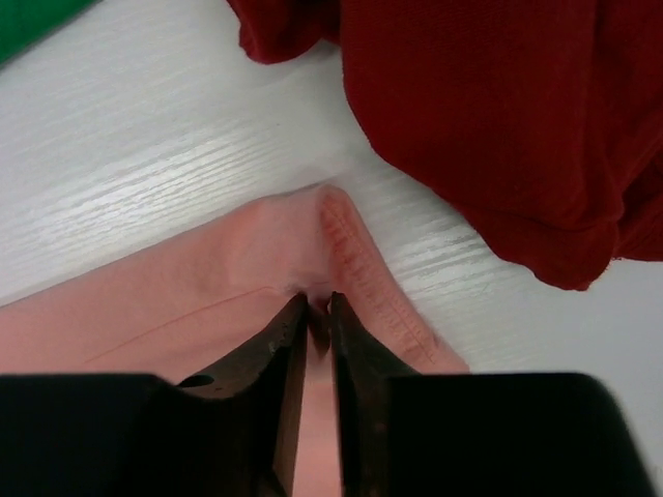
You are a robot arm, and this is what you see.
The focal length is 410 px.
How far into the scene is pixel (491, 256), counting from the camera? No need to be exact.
Roughly 17 cm
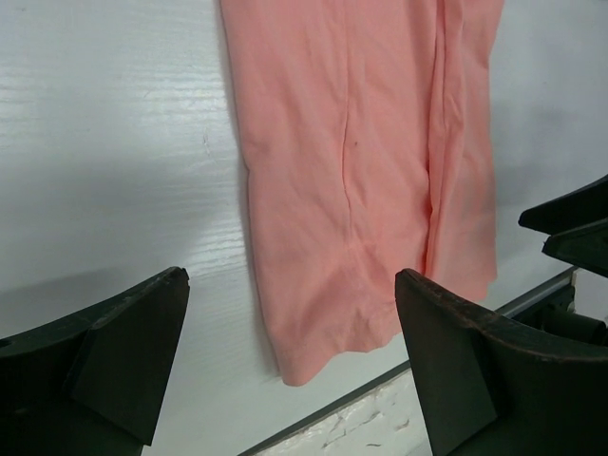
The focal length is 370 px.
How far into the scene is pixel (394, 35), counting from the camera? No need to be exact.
Roughly 25 cm
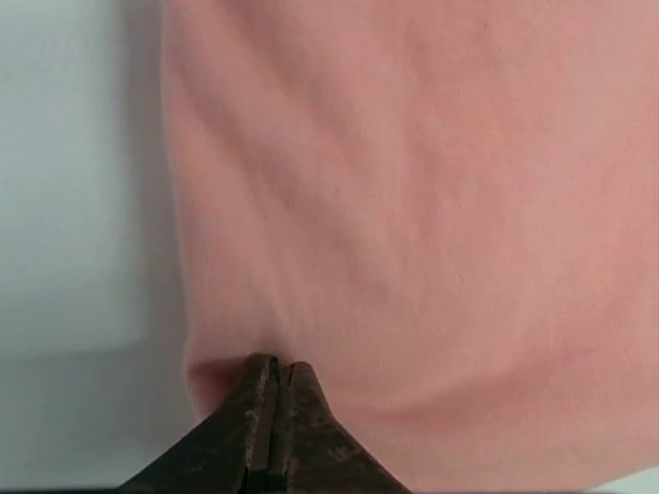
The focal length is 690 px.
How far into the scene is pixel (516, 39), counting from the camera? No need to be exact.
Roughly 15 cm
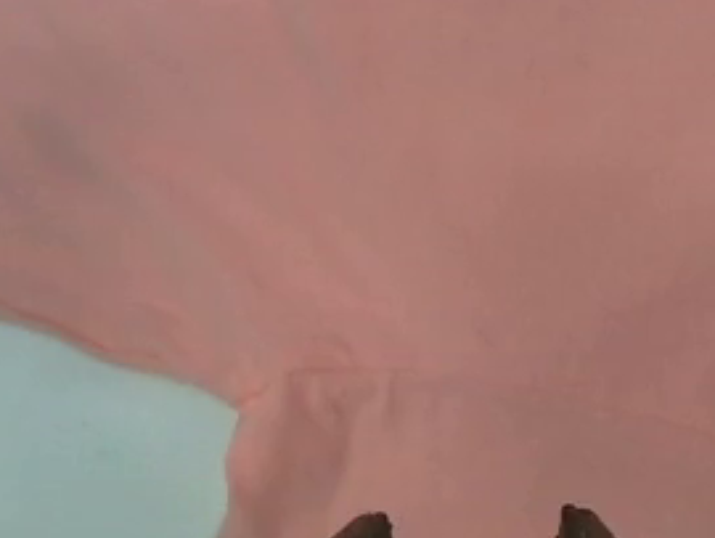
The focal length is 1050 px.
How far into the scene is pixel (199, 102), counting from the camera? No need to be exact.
Roughly 32 cm
